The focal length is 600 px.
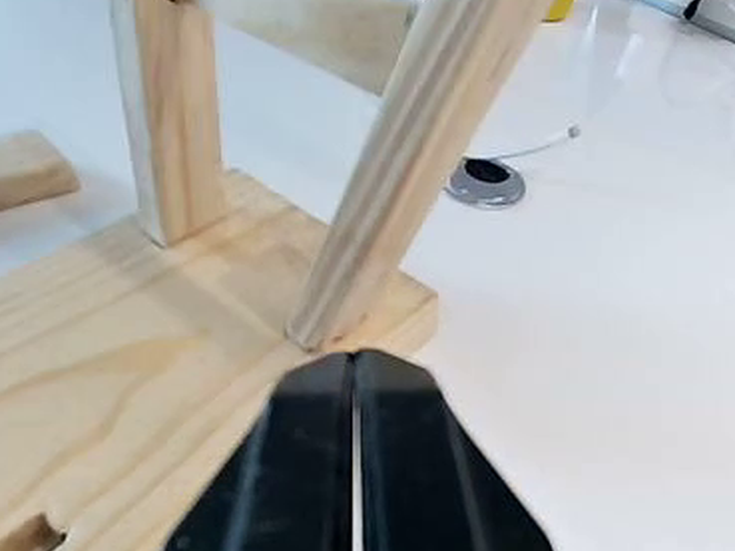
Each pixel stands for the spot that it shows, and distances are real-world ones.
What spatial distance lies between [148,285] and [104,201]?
9.9 cm

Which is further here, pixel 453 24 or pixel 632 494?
pixel 632 494

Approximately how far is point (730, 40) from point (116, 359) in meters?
0.69

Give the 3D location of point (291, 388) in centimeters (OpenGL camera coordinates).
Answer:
(-1.1, -1.6, -8.4)

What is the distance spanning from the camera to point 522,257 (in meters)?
0.34

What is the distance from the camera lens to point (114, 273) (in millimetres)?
251

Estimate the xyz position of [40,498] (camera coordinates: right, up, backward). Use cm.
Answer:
(-10.0, -6.8, -17.3)

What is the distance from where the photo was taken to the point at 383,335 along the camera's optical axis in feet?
0.81

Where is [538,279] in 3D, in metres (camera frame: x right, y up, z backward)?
(0.090, -0.003, -0.327)

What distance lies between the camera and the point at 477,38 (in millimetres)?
153

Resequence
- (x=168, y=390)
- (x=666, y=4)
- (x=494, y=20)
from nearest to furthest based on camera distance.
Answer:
(x=494, y=20) → (x=168, y=390) → (x=666, y=4)

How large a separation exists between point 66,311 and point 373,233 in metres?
0.13

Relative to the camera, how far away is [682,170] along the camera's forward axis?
441 millimetres

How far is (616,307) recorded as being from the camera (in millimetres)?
317

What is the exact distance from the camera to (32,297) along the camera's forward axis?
0.771 feet

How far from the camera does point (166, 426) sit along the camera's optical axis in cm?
19.9

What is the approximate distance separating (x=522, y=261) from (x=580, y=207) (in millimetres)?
74

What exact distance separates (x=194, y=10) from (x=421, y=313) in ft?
0.49

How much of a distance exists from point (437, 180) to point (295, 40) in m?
0.07

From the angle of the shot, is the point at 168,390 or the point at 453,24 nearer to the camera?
the point at 453,24

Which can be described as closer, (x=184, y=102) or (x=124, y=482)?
(x=124, y=482)

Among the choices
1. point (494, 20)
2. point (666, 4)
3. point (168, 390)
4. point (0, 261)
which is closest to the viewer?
point (494, 20)

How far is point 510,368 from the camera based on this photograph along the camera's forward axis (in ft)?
0.90
